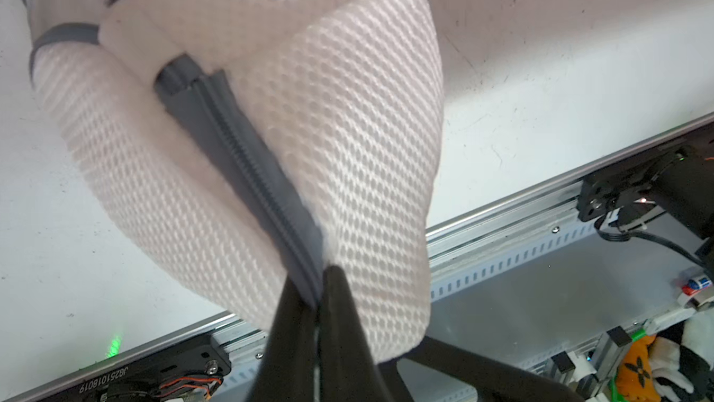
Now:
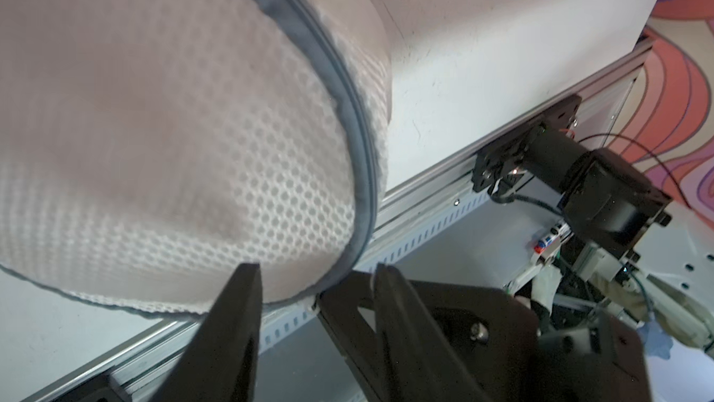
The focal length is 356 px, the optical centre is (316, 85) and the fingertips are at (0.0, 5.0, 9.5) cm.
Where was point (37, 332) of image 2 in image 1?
[158, 296]
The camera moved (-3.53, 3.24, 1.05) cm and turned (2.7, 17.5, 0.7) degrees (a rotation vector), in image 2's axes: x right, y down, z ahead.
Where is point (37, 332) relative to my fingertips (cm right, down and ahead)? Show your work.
Same point in image 1: (158, 296)
Lens distortion: small
With the camera's turn undone = (158, 296) rotated by (-2.7, -17.5, -0.7) degrees = (-4, 373)
Disparity in x = -4 − 37 = -41 px
Pixels from centre = -4 − 316 = -320 px
Depth = (focal length × move right − pixels from centre × move ahead) / disparity = (356 × (-3.53) − (-320) × 1.05) / (-41) = (-1256.68 − (-336)) / (-41) = -920.68 / (-41) = 22.5 cm
Right of the camera ≈ -17.7 cm
Down from the camera ≈ 14.7 cm
From the fingertips = (right, down, depth) − fingertips = (-17.7, 14.7, 22.5) − (0.0, 5.0, 9.5) = (-17.7, 9.7, 13.0) cm
Would the fingertips close on that exact spot? no
